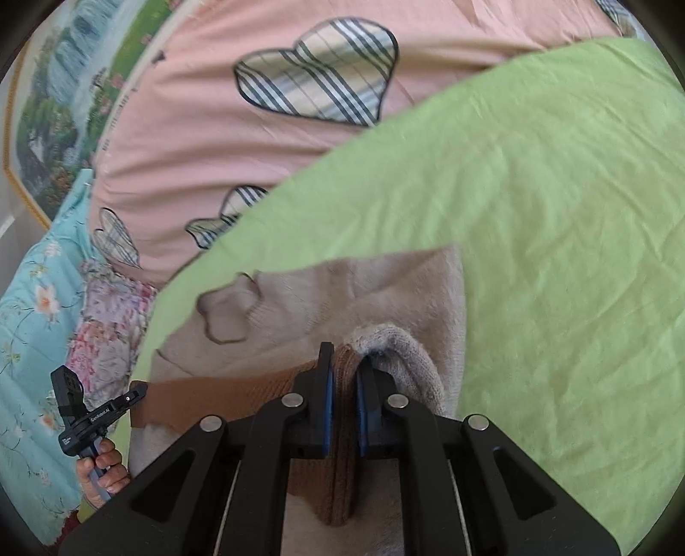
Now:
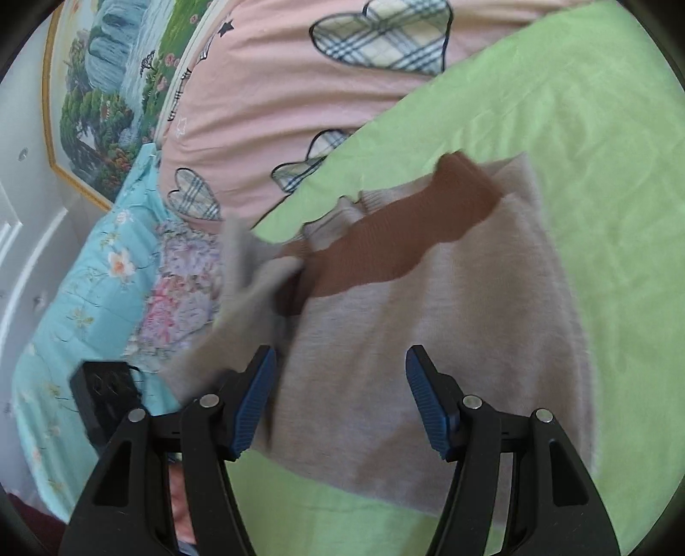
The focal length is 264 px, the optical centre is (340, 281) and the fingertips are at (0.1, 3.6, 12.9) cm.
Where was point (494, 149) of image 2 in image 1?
[416, 234]
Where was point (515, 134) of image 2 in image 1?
[447, 215]
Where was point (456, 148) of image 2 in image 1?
[370, 228]
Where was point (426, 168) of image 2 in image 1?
[331, 250]
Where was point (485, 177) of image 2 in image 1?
[391, 278]
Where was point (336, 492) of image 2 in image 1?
out of view
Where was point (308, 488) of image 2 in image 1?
out of view
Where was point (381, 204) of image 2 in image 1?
[274, 293]
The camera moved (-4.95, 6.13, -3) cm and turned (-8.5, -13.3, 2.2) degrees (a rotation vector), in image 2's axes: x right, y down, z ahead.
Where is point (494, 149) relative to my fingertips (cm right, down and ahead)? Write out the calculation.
Match in image 1: (416, 234)
Lens distortion: too large to triangulate
Depth by eye ≈ 20.3 cm
Right of the camera ≈ 15.2 cm
Down from the camera ≈ -13.0 cm
Offset = (right, down, depth) − fingertips = (15.2, -13.0, 20.3) − (0.1, 3.6, 12.9) = (15.1, -16.6, 7.4) cm
If I closed now, would that point be between the fingertips? no
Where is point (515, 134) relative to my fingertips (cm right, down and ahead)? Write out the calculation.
Match in image 1: (447, 215)
Lens distortion: too large to triangulate
Depth by eye ≈ 18.2 cm
Right of the camera ≈ 16.8 cm
Down from the camera ≈ -14.1 cm
Offset = (right, down, depth) − fingertips = (16.8, -14.1, 18.2) − (0.1, 3.6, 12.9) = (16.7, -17.7, 5.3) cm
If I closed now, would that point be between the fingertips? no
